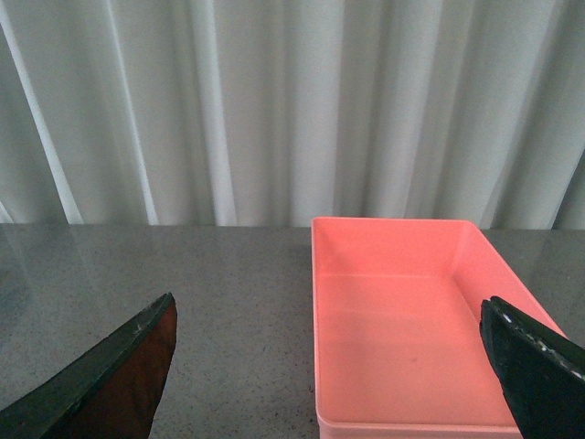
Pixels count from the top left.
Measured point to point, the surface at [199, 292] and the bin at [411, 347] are 0.32m apart.
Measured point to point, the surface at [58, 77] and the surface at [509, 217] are 0.88m apart.
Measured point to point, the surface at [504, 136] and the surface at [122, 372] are 0.69m apart.
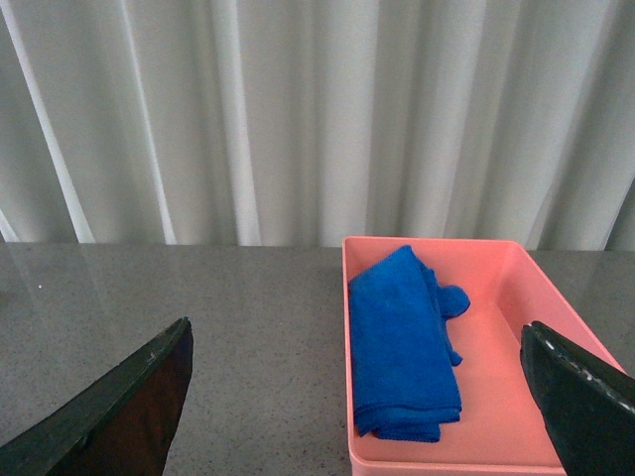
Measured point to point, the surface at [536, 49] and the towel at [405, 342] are 0.48m apart.
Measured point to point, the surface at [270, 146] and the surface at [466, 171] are 0.33m apart.
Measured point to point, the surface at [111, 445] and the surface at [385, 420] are 0.34m apart.
